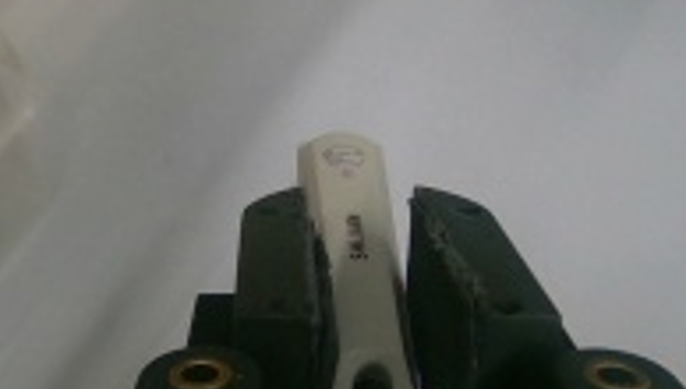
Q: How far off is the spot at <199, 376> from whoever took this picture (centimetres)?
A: approx. 7.1 cm
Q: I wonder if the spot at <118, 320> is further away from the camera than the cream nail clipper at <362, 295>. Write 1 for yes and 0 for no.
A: 1
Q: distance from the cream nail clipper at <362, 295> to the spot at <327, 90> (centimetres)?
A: approx. 17.9 cm
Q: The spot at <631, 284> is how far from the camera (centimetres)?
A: approx. 24.8 cm
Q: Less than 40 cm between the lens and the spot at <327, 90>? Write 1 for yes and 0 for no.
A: 1
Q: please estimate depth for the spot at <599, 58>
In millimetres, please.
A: approx. 283 mm
